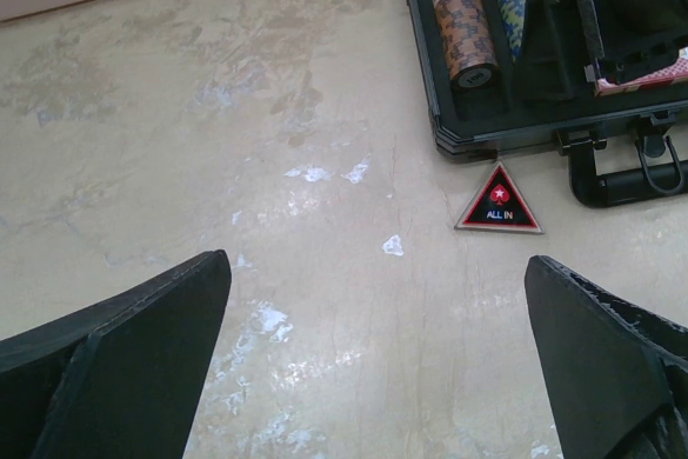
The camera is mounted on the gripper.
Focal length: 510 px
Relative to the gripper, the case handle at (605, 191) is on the right.
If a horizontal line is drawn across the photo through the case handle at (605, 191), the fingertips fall below it.
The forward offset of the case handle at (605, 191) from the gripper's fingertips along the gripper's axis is 17.1 cm.
